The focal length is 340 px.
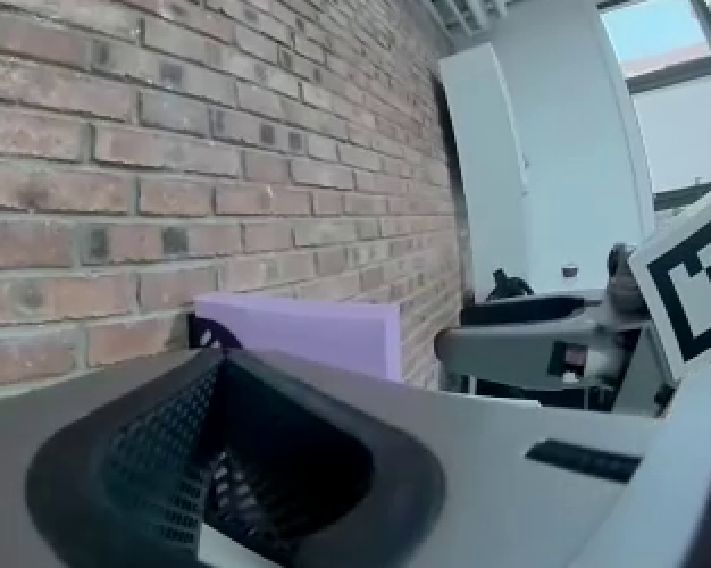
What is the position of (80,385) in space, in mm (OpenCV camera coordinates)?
(-69, 32, 74)

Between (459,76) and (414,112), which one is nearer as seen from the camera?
(414,112)

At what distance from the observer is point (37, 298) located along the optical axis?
0.251 meters

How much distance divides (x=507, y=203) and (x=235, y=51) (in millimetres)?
1387

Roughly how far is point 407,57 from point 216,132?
1.208 metres

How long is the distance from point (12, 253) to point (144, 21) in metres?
0.354

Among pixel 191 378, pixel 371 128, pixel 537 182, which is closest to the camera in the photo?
pixel 191 378

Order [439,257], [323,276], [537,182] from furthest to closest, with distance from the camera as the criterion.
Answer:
[537,182], [439,257], [323,276]

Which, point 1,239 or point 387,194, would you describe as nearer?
point 1,239

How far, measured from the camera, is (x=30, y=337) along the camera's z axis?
0.816ft

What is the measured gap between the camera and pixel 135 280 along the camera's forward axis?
1.152 ft

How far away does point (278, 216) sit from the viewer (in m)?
0.571

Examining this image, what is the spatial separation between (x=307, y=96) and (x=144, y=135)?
41.3 centimetres

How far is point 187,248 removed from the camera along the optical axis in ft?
1.350

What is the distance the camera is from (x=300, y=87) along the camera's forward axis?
2.051 feet

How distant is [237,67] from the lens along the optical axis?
1.529 ft

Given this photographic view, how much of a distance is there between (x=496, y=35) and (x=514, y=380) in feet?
10.208

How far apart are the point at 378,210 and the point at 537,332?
0.756 m

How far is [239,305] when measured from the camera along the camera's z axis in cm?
38.4

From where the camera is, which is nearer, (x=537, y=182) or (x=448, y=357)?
(x=448, y=357)

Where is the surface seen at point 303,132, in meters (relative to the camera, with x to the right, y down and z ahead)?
(-0.092, -0.295, 0.632)

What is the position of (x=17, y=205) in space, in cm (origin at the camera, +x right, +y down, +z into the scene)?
(-31.9, -5.5, 21.9)

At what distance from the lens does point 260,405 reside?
0.097 m
